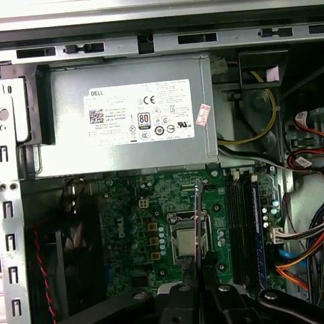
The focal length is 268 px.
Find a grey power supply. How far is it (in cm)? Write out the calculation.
Position in the image: (122, 115)
Edges: (53, 120), (212, 107)
Size in the image = √((212 − 53)² + (120 − 107)²) = 160 px
True size ≈ 11.5 cm
Distance from the camera = focal length × true size ÷ size in the image = 268 × 11.5 ÷ 160 = 19.3 cm
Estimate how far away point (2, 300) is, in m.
0.35
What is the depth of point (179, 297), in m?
0.11
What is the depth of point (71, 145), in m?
0.19
